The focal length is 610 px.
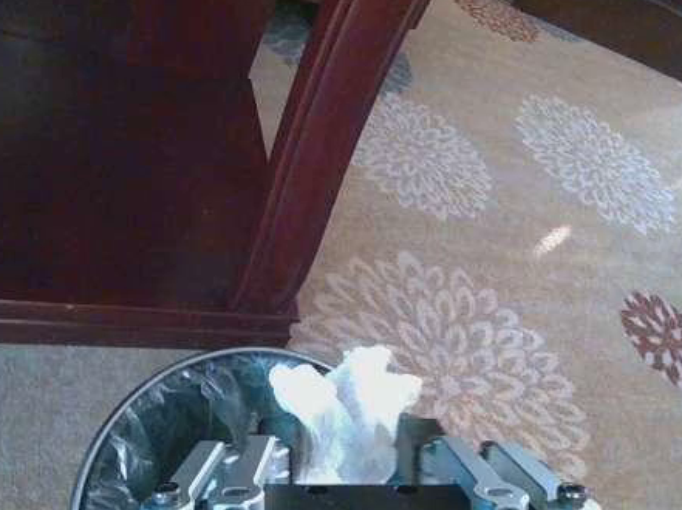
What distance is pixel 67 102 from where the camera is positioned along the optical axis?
750mm

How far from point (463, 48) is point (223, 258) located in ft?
3.527

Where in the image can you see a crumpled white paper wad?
(341, 410)

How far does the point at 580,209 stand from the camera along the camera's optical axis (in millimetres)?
1265

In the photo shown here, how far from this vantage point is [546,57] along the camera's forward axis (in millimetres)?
1730

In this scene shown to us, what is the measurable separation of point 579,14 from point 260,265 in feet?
5.582

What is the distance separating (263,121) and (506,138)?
22.59 inches

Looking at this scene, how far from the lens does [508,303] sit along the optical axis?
976 millimetres

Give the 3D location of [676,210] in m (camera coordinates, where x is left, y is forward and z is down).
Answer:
(-0.786, 1.447, -0.102)

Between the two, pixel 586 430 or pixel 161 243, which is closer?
pixel 161 243

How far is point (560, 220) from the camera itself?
1.203 m

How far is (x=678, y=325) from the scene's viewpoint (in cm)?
113.9

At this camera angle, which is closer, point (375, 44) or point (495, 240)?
point (375, 44)

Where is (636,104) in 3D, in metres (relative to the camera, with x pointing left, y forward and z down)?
(-0.846, 1.785, -0.430)

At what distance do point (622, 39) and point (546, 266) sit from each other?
4.118 feet

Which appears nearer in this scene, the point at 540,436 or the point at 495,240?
the point at 540,436

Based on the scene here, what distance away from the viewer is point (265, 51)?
114.8cm

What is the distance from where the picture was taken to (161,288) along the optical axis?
0.645 meters
